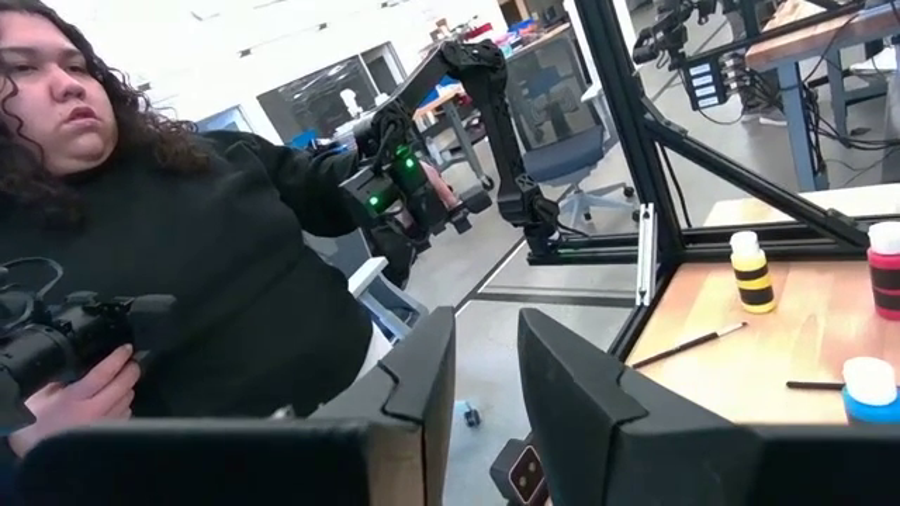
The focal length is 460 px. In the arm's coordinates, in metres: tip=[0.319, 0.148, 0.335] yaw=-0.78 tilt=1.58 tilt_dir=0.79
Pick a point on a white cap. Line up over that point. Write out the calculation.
White cap: at (869, 381)
Spot straight below the gripper: below the image
Offset right in the image ≈ 0.198 m
Offset up in the image ≈ 0.171 m
Image right, in the arm's axes = (cos(yaw), sin(yaw)) = (cos(-0.78), sin(-0.78)) = (0.711, -0.703)
Image up, in the arm's axes = (-sin(yaw), cos(yaw)) = (0.703, 0.711)
Move = offset right × image right + offset up × image up = 0.198 × (0.711, -0.703) + 0.171 × (0.703, 0.711) = (0.261, -0.018) m
Target = tip + move = (0.319, 0.148) + (0.261, -0.018) = (0.580, 0.130) m
Length of the move = √(0.261² + (-0.018)²) = 0.262 m
Lined up already (within 0.02 m)? 0.262 ≥ 0.02, so no
